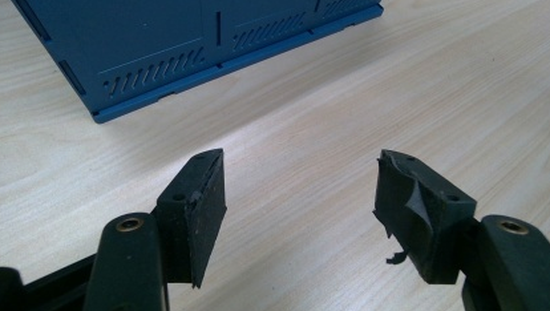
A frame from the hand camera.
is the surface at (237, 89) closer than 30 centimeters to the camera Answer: yes
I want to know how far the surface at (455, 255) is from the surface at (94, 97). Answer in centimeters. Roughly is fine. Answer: Best guess: 18 centimeters.
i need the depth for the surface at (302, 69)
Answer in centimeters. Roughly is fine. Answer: Its depth is about 22 centimeters.
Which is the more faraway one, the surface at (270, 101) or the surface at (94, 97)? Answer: That would be the surface at (270, 101).
